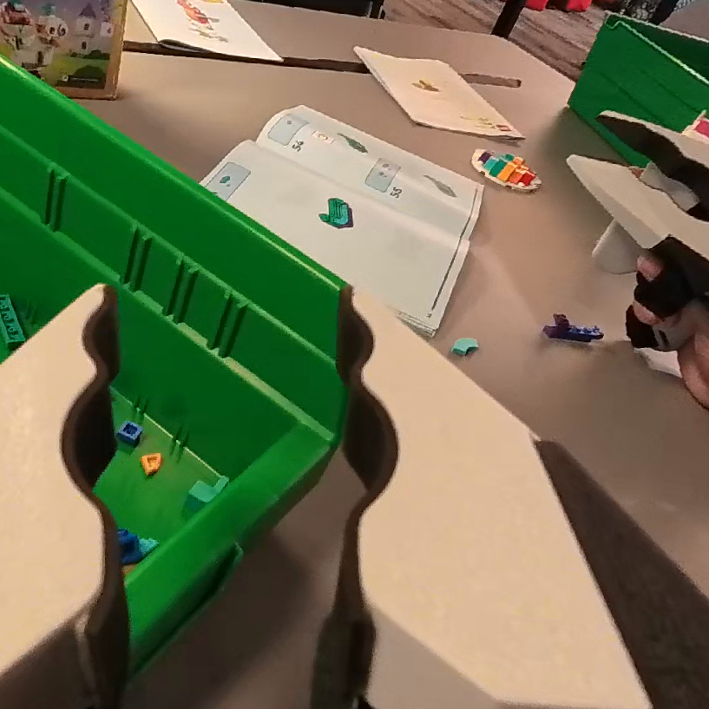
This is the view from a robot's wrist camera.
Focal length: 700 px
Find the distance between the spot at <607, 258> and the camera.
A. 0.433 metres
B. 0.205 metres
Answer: A
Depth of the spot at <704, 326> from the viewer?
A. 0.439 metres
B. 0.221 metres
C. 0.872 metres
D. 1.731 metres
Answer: A
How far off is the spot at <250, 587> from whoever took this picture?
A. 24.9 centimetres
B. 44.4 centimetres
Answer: A
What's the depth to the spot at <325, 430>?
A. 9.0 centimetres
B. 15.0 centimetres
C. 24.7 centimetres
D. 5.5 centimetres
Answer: C
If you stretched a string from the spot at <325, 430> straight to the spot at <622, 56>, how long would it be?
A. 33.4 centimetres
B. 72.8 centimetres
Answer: B
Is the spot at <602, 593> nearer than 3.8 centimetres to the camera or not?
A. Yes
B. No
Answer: B
